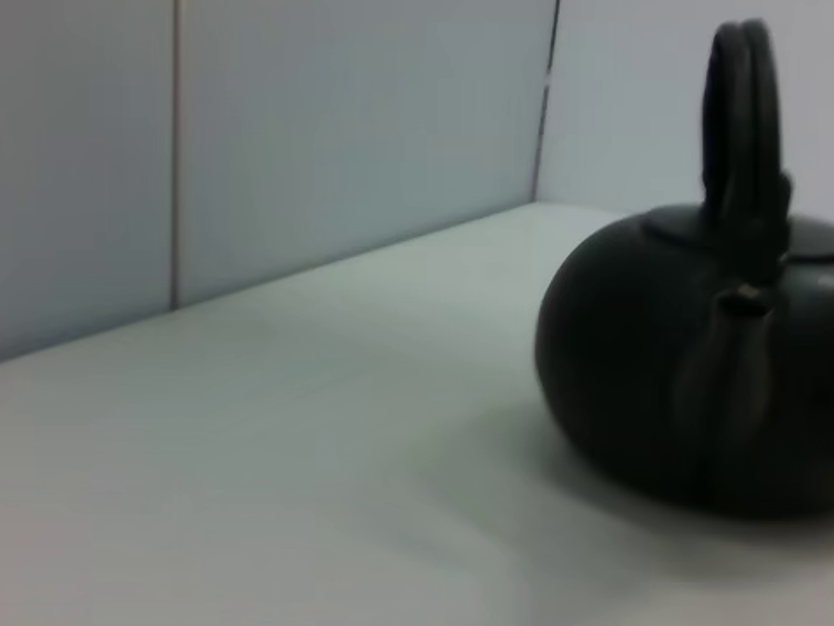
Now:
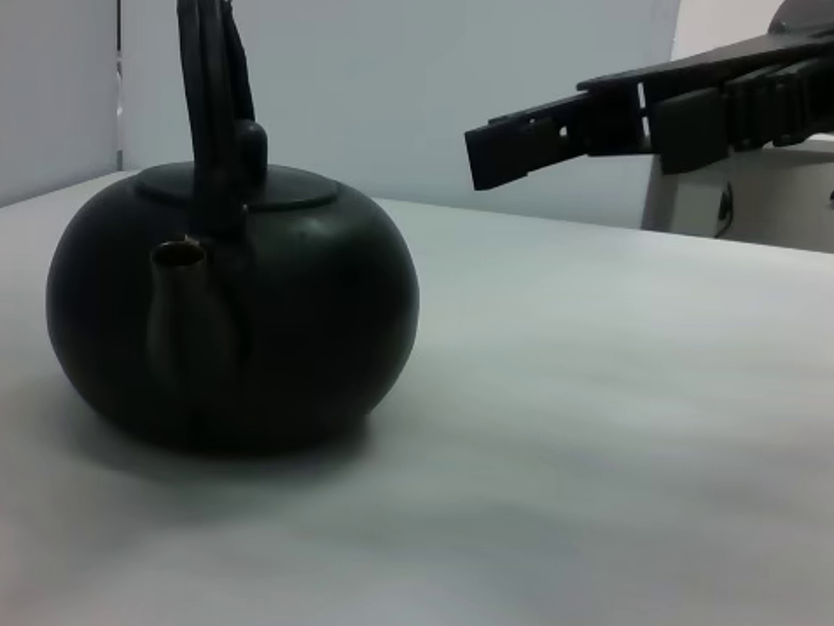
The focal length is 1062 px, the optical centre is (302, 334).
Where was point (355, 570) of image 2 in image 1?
out of view
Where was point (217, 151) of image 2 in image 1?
[759, 198]
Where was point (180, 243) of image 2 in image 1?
[737, 293]
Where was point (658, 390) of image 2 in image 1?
out of view
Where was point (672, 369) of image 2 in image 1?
out of view
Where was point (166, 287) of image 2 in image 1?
[724, 339]
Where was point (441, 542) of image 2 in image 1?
out of view
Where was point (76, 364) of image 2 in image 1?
[566, 398]
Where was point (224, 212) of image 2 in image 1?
[759, 262]
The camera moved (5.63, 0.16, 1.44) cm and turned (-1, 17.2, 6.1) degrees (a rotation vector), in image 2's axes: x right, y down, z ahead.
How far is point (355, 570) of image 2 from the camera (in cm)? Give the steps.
Same point in image 1: out of view, so can't triangulate
Depth ≈ 30.4 cm
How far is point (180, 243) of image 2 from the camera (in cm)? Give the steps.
Same point in image 1: (737, 293)
Lens distortion: small
Corrected for the turn = (737, 293) rotated by (1, -17.2, -6.1) degrees = (390, 251)
Parallax in x = 390 - 180 = 210 px
Pixels from centre = 390 - 302 = 88 px
Depth = (focal length * move right - pixels from centre * move ahead) / parallax = (1062 * 5.63 - 88 * 1.44) / 210 = (5979.06 - 126.72) / 210 = 5852.34 / 210 = 27.9 cm
